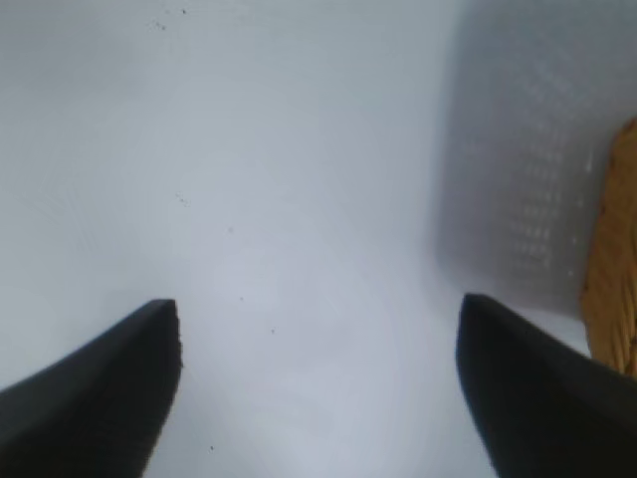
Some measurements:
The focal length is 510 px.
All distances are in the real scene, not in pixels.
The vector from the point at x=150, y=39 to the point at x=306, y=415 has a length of 9.5 inches.
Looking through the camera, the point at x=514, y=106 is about 11.3 inches away.
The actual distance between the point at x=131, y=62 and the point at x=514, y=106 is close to 8.2 inches.
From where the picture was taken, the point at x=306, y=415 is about 13.0 inches away.
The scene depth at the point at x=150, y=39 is 10.7 inches.
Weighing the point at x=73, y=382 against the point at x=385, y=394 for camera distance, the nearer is the point at x=73, y=382.
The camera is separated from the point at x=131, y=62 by 10.8 inches.
